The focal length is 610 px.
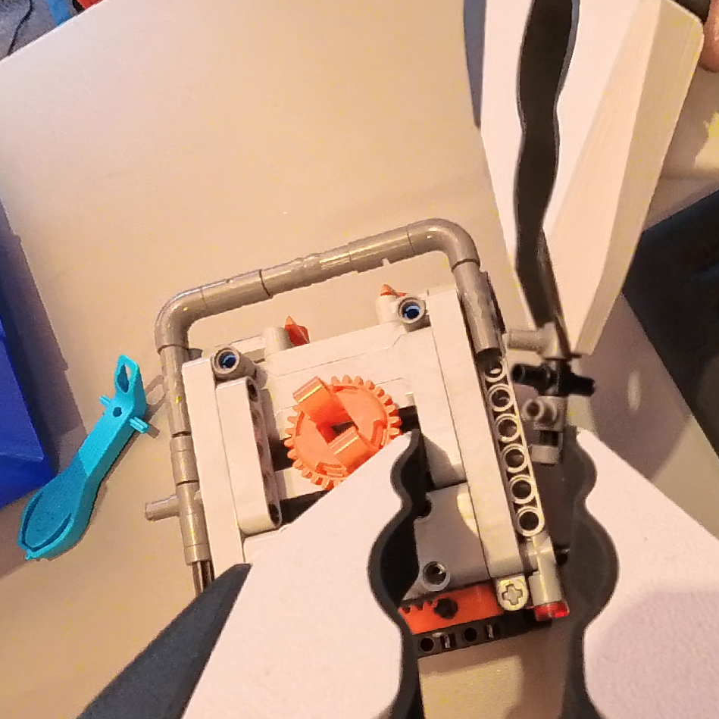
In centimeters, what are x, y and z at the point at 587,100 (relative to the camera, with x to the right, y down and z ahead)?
(4.6, -4.9, 12.8)

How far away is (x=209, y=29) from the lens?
37.7 cm

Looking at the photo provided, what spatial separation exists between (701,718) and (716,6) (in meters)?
0.134

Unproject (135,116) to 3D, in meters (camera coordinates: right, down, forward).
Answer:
(-0.102, -0.111, 0.373)

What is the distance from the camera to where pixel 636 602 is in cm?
7.3

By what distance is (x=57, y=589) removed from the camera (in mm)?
290

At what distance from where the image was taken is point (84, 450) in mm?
300

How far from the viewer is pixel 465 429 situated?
5.63 inches

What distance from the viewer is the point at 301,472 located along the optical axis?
0.157 meters

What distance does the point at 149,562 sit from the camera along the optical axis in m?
0.279

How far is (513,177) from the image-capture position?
0.152 metres

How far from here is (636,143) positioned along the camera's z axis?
122mm

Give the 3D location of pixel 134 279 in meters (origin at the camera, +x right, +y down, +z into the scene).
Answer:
(-0.099, -0.030, 0.337)
